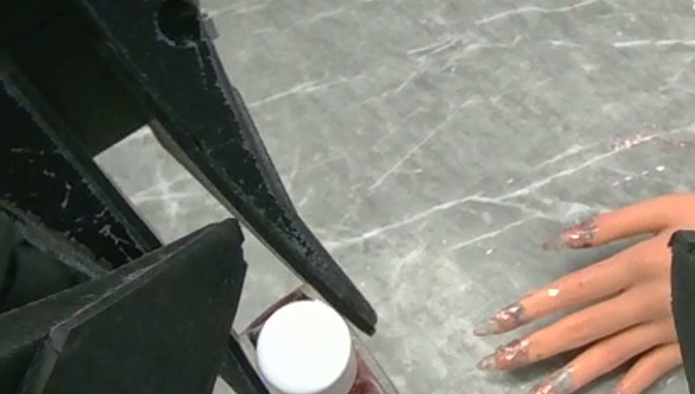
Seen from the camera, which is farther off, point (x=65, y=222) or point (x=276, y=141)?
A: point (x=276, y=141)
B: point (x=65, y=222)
A
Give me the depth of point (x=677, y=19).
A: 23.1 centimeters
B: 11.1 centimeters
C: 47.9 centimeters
C
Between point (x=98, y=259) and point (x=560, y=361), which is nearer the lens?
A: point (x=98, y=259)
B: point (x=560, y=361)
A
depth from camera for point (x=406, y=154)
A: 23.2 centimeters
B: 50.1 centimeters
B
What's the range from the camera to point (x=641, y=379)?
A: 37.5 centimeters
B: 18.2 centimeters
A
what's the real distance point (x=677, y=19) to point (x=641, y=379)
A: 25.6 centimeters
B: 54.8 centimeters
A
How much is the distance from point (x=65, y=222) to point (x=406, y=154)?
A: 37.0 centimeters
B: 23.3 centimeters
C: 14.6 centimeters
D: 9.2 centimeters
A
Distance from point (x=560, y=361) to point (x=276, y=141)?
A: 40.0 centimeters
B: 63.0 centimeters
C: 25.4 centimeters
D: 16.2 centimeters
C
